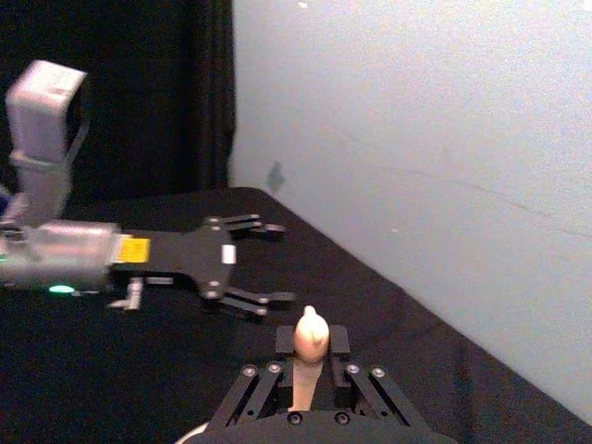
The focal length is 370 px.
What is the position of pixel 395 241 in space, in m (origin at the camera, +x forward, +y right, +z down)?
(0.527, 0.146, 0.028)

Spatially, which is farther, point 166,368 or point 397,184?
point 397,184

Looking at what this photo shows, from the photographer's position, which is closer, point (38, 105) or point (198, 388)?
point (38, 105)

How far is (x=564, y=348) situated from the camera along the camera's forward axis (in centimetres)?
36.1

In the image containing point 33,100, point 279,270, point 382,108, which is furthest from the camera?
point 279,270

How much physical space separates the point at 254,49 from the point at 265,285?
20.30 inches

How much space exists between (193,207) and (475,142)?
51.2 cm

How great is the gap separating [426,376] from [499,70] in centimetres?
32.5

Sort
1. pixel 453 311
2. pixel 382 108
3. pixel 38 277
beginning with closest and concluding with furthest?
1. pixel 38 277
2. pixel 453 311
3. pixel 382 108

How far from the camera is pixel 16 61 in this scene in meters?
0.691

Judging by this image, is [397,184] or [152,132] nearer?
[397,184]

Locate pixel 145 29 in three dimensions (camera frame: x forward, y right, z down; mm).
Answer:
(768, -316, -411)

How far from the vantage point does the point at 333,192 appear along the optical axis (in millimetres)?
627

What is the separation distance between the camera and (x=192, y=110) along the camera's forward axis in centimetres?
87.6

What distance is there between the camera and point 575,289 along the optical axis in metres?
0.344

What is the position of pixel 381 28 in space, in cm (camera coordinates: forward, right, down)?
(48.0, 11.6, -25.8)

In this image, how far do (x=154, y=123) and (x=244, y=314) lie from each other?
69.8 centimetres

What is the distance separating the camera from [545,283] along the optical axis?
36.6cm

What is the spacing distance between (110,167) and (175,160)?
0.148 m

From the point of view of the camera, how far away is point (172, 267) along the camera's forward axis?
291 mm

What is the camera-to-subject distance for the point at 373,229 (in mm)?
561

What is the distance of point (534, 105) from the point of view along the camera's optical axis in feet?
1.138

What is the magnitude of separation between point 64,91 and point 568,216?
41.0 centimetres
